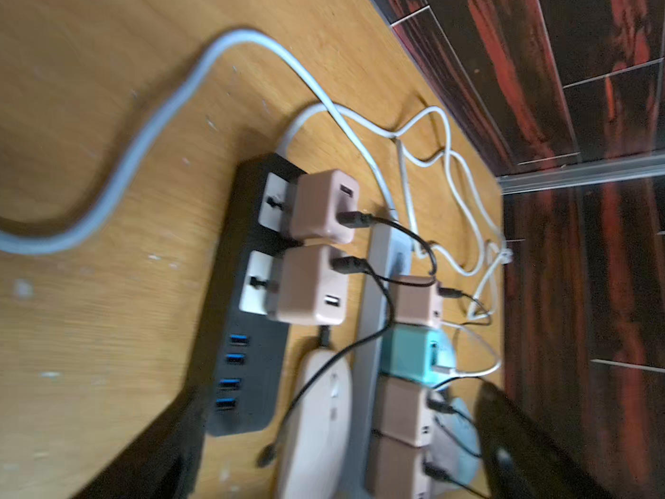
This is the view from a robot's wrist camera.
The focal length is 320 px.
Input: Are my finger tips less than 9.9 inches off from the black power strip at (238,343)? Reply YES or NO.
Output: YES
